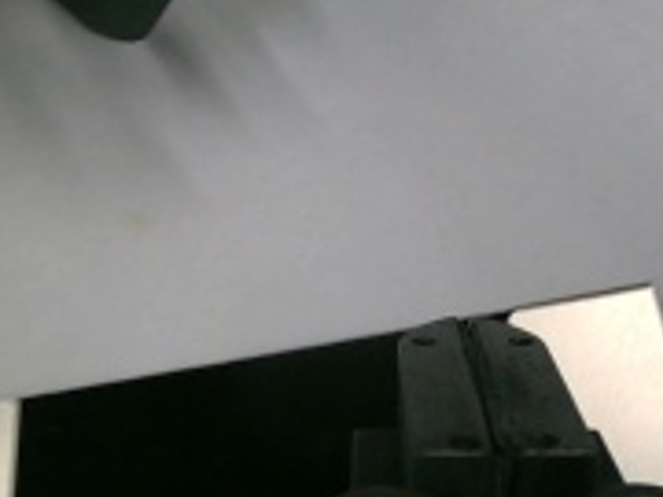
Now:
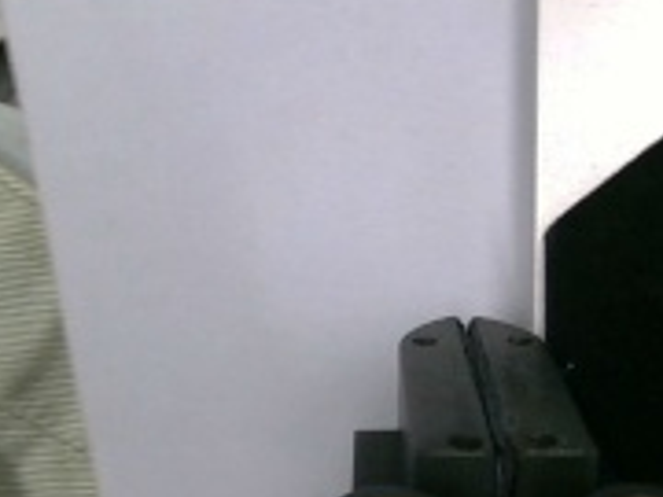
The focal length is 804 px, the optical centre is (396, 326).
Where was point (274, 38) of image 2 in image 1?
out of view
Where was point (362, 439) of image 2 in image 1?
on the gripper
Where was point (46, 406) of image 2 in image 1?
out of view
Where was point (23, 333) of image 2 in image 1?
out of view
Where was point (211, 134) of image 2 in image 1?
out of view
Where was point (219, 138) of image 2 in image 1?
out of view
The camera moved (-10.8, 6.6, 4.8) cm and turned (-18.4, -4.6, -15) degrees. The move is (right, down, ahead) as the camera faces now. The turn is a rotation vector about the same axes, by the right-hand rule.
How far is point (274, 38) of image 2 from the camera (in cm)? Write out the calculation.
Match in image 1: out of view, so can't triangulate
Depth ≈ 12.0 cm
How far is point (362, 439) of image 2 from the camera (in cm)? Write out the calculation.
Match in image 1: it moves with the camera, so can't triangulate
Depth ≈ 9.5 cm
